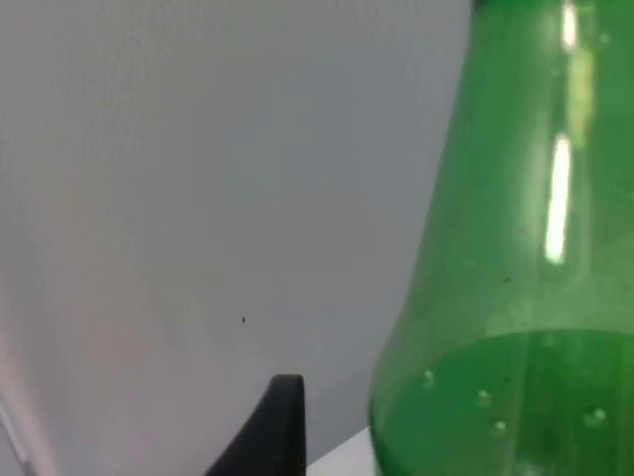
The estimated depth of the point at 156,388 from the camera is 11.2in.
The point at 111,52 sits 9.2in from the camera.
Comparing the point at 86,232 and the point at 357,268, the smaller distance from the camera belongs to the point at 86,232.
